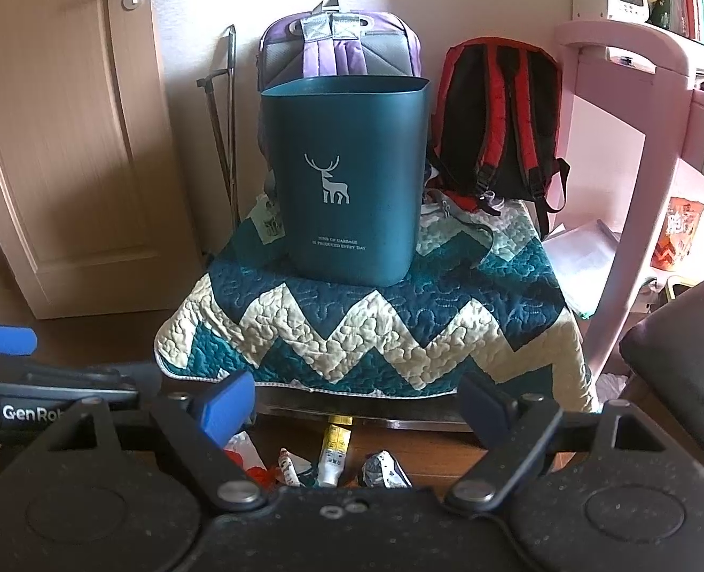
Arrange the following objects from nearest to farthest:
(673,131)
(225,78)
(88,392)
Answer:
(88,392), (673,131), (225,78)

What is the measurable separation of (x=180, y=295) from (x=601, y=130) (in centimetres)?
127.0

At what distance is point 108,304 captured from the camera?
1142 millimetres

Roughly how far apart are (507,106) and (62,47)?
1.089m

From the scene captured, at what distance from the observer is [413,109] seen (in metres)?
0.441

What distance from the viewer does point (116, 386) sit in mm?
125

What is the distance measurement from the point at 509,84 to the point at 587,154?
0.299m

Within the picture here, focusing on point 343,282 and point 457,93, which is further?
point 457,93

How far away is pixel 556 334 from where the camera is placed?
1.712ft

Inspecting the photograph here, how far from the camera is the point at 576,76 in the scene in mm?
652

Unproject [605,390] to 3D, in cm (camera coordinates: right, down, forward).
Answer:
(61.0, 25.3, 79.3)

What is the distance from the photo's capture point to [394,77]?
592 millimetres

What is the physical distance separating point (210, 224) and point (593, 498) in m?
1.165

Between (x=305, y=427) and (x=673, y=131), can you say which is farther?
(x=305, y=427)

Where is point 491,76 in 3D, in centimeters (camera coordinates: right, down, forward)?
(28.5, -43.1, 69.7)

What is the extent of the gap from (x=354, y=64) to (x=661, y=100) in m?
0.500

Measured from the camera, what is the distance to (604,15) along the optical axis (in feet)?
1.585

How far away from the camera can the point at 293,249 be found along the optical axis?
0.606 metres

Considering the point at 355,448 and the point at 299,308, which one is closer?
the point at 299,308

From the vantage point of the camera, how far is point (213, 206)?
1066 mm

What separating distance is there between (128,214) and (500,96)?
99.3 centimetres

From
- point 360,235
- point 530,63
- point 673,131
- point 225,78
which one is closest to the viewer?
point 673,131

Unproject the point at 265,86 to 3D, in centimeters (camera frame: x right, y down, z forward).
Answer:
(-16.7, -38.1, 67.8)
